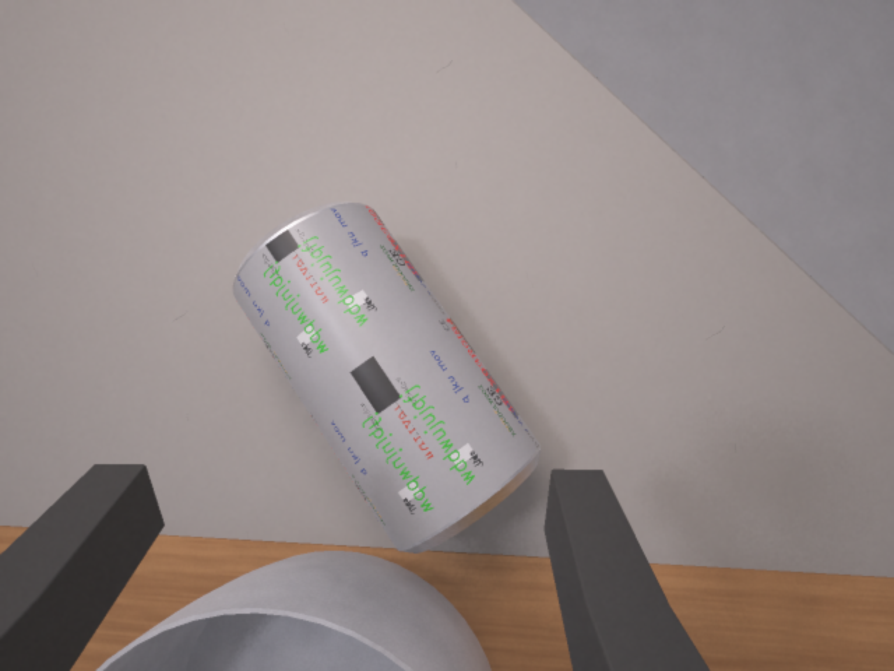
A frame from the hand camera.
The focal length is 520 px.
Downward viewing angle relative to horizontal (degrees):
82 deg
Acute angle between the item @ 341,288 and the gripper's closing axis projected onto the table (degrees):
54 deg
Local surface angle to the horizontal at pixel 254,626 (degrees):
0 deg
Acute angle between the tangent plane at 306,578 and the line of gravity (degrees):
3 deg
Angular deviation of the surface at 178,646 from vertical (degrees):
9 deg
